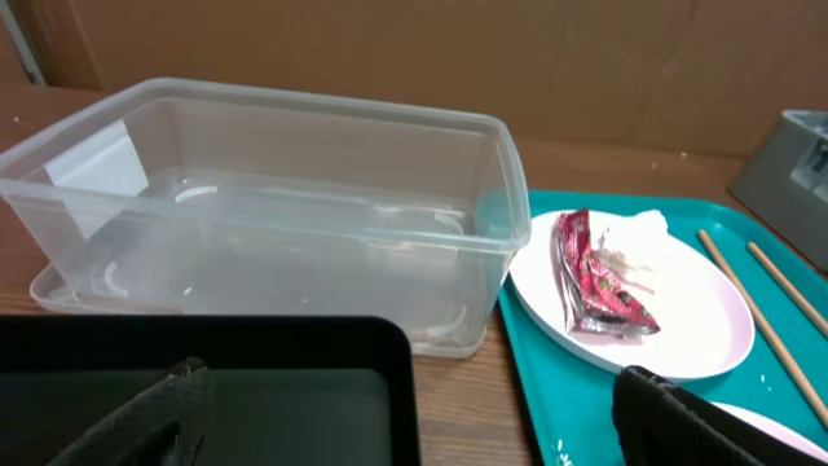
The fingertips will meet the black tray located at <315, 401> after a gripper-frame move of 6 cm to the left, 13 cm down and 11 cm forward.
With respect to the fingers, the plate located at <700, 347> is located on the right.
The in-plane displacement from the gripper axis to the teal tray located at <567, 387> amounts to 10 cm to the right and 14 cm down.
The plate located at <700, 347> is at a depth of 30 cm.
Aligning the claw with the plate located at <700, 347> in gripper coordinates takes 21 cm to the right and 14 cm down.
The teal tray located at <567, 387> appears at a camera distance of 28 cm.
